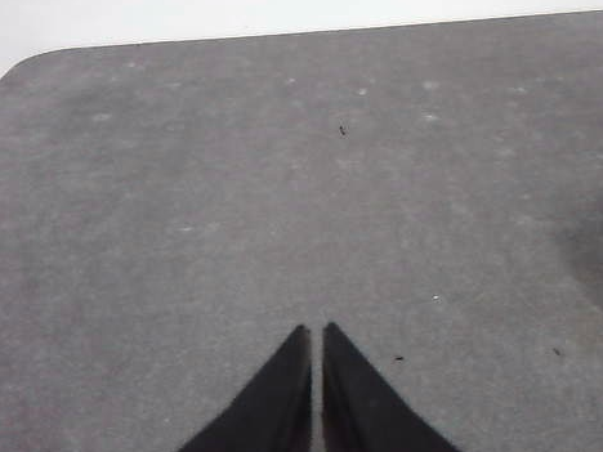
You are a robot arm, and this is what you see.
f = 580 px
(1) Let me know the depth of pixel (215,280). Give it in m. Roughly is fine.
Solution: 0.33 m
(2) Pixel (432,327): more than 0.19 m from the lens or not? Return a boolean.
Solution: true
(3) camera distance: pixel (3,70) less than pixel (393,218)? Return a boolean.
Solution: false
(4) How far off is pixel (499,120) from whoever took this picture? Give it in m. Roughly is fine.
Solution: 0.47 m
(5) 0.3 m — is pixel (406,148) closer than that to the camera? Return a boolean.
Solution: false
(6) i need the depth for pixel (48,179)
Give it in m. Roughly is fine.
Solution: 0.44 m
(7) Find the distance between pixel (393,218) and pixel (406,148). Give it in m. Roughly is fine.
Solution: 0.10 m
